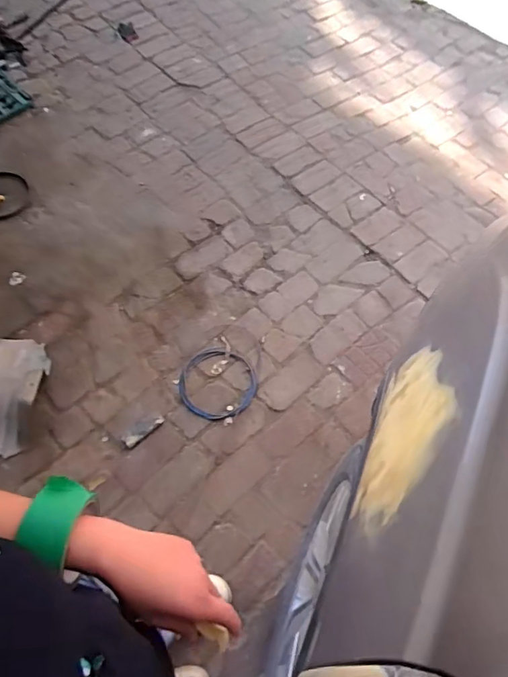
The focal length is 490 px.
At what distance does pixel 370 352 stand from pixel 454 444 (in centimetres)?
113.5

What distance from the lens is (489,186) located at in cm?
205.5

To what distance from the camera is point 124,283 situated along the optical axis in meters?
1.791

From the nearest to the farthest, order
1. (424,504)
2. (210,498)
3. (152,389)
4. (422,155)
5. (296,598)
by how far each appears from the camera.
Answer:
(424,504), (296,598), (210,498), (152,389), (422,155)

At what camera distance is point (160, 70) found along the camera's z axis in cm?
232.2

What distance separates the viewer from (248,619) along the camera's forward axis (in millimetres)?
1320

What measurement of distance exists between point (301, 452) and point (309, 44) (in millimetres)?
1926

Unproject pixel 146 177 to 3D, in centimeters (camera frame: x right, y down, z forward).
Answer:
(-44.2, -66.3, 202.4)

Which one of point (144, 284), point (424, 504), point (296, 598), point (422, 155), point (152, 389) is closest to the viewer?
point (424, 504)

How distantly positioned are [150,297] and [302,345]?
0.574 meters

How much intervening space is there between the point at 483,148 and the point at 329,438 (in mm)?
1574

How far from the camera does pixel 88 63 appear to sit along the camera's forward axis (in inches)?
93.66

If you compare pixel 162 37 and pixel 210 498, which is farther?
pixel 162 37

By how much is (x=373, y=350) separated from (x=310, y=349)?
0.710 feet

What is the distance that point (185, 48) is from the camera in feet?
7.809

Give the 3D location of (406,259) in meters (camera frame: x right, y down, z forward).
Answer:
(0.575, -0.298, 1.857)

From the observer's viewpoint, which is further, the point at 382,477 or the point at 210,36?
the point at 210,36

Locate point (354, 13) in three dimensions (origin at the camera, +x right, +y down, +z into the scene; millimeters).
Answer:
(484, -1564, 2366)

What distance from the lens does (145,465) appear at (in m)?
1.485

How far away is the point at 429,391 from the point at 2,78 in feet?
7.965

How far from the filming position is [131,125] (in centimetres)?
222.7

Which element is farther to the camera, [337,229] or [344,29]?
[344,29]

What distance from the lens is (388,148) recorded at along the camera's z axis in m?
2.147
